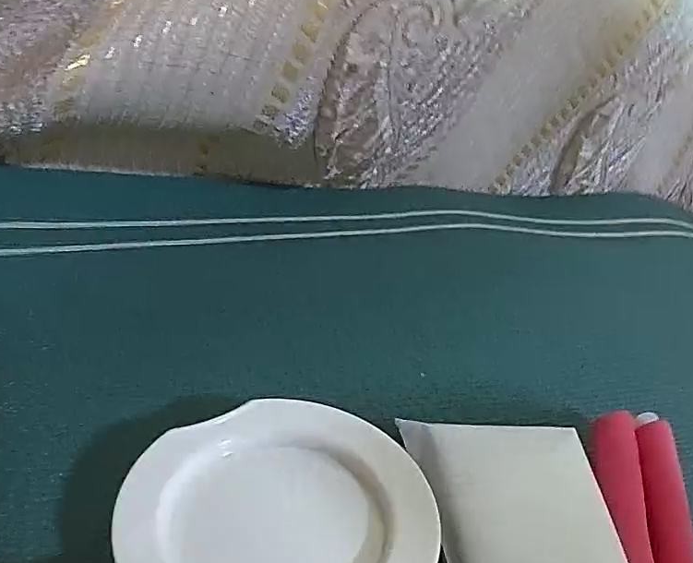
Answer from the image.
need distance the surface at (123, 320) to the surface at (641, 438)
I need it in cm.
Just about 17.0 centimetres.
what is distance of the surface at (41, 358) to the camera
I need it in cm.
I'd say 15.5 centimetres.
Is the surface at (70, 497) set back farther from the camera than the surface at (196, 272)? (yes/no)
no
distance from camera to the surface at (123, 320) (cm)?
Looks like 17.7 centimetres.
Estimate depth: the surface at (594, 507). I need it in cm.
Around 13.2 centimetres.
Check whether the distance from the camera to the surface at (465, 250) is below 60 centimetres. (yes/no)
yes
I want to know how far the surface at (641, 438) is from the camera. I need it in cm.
I'd say 15.4 centimetres.
